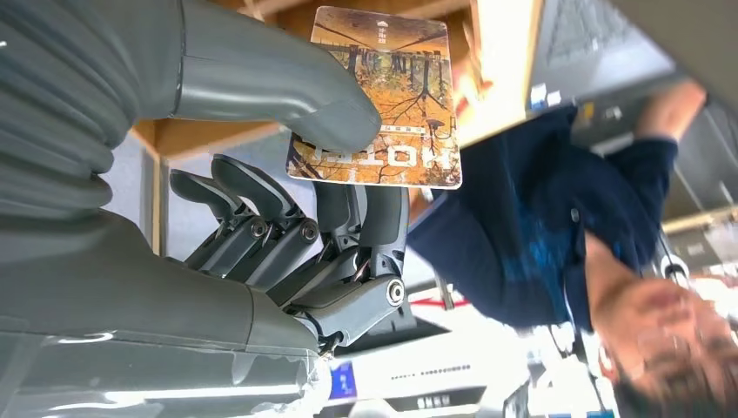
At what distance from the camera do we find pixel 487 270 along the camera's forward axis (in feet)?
2.017

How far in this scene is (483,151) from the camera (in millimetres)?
644

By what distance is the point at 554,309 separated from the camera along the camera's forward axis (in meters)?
0.612

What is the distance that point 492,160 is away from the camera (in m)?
0.638

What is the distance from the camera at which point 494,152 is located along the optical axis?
63.7 cm

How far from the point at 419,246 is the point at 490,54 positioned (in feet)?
1.048

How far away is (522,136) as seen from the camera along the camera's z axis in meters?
0.744

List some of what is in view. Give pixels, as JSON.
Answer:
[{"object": "card", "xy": [387, 104]}]

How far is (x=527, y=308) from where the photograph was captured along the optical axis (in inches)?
24.07

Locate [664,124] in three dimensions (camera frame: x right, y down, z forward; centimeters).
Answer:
(63.7, -19.1, 79.6)

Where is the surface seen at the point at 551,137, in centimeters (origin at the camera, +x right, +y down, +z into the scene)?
(38.5, -16.1, 78.2)

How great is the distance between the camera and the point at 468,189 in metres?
0.653
